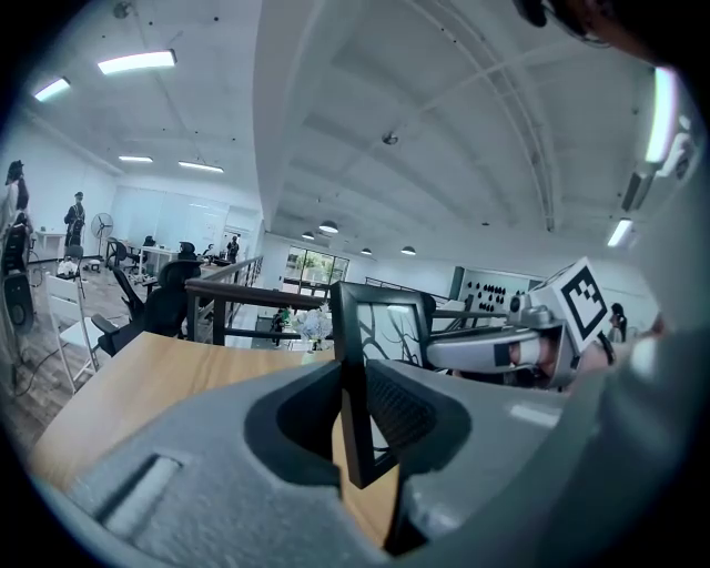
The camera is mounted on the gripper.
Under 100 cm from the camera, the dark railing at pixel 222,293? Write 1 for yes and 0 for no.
1
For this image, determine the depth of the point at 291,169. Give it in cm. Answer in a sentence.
Seen from the camera, the point at 291,169 lies at a depth of 379 cm.
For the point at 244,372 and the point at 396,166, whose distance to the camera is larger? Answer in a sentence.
When the point at 244,372 and the point at 396,166 are compared by camera distance, the farther is the point at 396,166.
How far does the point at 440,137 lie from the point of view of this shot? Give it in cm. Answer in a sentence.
Looking through the camera, the point at 440,137 is about 207 cm away.
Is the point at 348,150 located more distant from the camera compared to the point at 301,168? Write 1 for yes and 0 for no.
0
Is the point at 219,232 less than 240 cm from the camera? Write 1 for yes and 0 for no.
0
